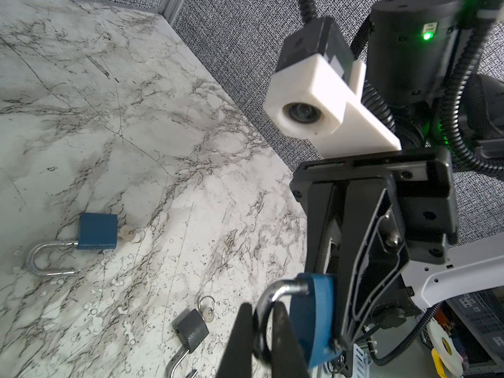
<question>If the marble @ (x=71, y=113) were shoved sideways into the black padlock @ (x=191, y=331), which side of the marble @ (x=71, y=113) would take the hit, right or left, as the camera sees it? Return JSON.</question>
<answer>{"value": "right"}</answer>
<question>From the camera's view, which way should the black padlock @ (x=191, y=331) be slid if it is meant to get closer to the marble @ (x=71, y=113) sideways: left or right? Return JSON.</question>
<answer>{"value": "left"}</answer>
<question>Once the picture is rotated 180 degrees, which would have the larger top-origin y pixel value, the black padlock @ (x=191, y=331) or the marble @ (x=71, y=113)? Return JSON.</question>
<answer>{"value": "the marble"}</answer>
